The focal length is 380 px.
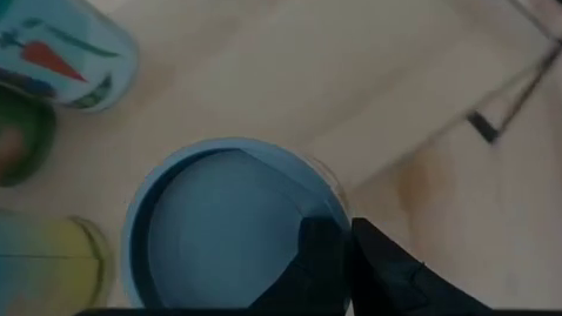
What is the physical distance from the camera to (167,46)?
24.8cm

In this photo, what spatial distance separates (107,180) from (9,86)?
0.250ft

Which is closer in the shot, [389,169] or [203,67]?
[389,169]

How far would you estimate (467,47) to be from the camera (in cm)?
18.6

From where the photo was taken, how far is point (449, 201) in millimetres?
305

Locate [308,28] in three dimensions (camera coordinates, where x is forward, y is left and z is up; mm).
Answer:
(218, -16, 73)

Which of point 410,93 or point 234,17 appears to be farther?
point 234,17

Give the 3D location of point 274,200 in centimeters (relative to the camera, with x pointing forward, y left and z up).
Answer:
(11.0, 0.2, -1.2)

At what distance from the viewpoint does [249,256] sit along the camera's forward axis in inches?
4.39

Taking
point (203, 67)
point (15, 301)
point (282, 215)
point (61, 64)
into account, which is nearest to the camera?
point (282, 215)

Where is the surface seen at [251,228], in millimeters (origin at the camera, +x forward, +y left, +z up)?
(111, 8, -21)

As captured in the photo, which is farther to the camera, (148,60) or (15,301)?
(148,60)

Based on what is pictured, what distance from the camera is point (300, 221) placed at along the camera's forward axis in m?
0.108

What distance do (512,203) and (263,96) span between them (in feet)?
0.723

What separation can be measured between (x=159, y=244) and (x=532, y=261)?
0.936 feet

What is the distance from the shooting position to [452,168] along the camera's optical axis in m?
0.311

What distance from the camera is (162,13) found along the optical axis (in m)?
0.257

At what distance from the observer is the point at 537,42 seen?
0.175 meters

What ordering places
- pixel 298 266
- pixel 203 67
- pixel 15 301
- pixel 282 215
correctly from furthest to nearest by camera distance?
pixel 203 67 → pixel 15 301 → pixel 282 215 → pixel 298 266

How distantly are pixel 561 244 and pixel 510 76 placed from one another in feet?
0.581

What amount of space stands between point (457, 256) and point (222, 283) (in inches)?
9.63

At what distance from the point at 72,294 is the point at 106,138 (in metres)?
0.094

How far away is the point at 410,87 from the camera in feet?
0.623
